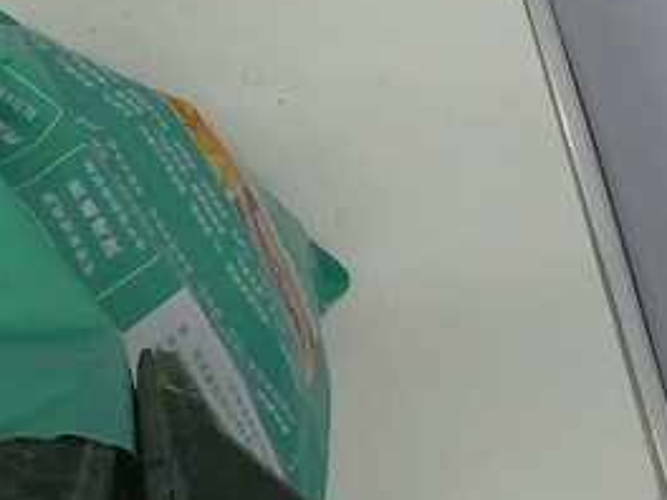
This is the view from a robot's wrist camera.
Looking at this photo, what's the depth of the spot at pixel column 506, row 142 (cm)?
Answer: 53 centimeters.
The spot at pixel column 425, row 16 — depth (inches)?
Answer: 21 inches.
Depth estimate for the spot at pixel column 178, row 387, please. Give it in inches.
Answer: 5 inches.
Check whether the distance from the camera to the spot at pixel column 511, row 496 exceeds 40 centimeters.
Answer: Yes.
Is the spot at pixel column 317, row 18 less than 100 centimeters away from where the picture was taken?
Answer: Yes.
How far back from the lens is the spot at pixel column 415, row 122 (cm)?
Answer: 52 centimeters.
